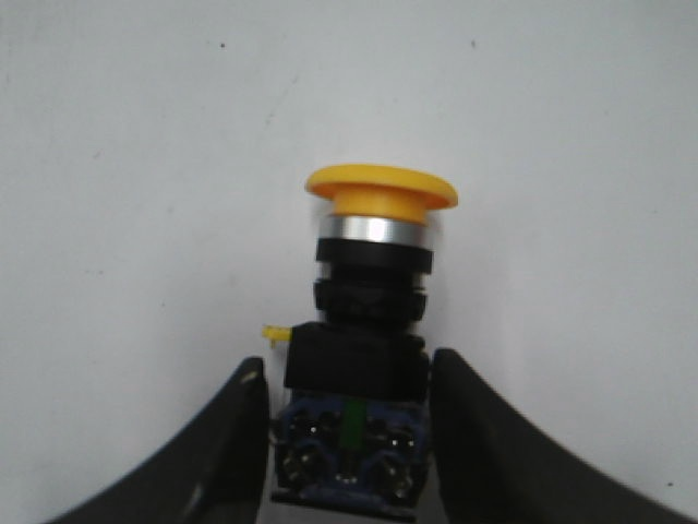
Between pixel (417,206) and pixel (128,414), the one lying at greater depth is pixel (128,414).
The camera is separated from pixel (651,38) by 162 mm.
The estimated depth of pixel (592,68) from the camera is 161 mm.
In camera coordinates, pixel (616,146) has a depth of 159 mm.
